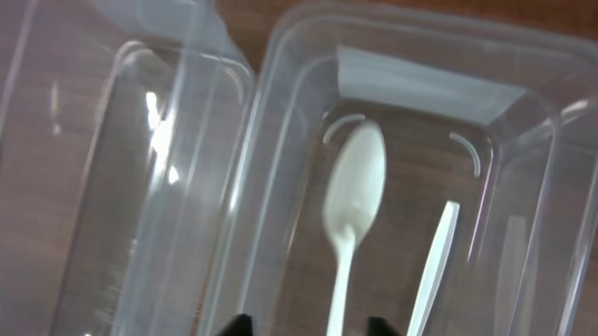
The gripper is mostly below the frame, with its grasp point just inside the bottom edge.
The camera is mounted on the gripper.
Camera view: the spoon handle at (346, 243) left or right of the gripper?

right

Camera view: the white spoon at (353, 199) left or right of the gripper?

right

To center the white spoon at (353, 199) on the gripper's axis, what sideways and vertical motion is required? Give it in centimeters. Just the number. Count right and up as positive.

2.7, -2.5

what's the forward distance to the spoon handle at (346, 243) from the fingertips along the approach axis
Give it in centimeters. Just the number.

13.2

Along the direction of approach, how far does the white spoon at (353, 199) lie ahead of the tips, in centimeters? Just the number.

14.0

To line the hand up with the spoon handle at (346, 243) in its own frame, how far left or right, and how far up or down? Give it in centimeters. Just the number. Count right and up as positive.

2.3, -5.3

